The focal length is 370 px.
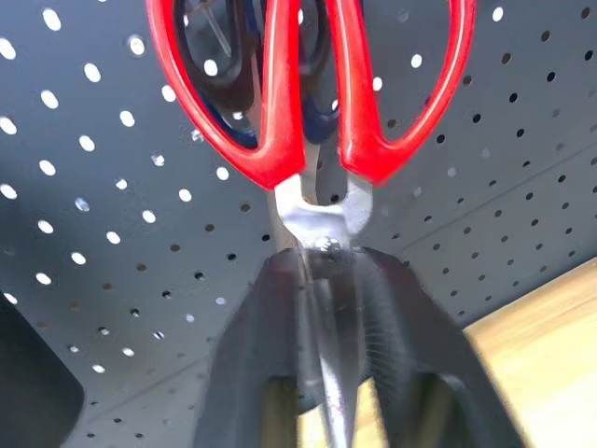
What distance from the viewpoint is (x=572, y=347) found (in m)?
0.238

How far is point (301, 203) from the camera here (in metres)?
0.096

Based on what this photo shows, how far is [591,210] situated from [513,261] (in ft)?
0.203

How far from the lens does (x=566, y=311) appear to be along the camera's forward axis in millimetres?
256

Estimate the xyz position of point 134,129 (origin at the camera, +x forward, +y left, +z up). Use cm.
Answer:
(16.4, 7.4, 4.3)

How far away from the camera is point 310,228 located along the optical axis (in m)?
0.098

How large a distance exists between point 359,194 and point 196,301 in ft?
0.512

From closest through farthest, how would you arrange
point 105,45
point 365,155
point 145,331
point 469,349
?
1. point 469,349
2. point 365,155
3. point 105,45
4. point 145,331

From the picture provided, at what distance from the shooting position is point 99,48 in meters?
0.146

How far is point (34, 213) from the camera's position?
17.5cm

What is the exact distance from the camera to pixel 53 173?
0.167m

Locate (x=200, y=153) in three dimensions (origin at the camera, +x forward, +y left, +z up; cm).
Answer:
(17.3, 4.6, 3.4)

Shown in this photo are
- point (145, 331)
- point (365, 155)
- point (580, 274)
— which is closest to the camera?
point (365, 155)

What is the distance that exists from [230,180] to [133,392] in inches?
6.94

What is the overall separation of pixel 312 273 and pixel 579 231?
249 mm

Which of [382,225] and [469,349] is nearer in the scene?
[469,349]

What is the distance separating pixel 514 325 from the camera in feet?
0.868

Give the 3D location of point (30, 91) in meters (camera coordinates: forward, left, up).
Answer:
(0.150, 0.111, 0.055)

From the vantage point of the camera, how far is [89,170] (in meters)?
0.170

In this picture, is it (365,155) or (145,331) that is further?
(145,331)

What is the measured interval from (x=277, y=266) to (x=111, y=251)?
14.0 cm

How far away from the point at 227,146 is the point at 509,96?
0.172m

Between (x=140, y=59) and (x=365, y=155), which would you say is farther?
(x=140, y=59)
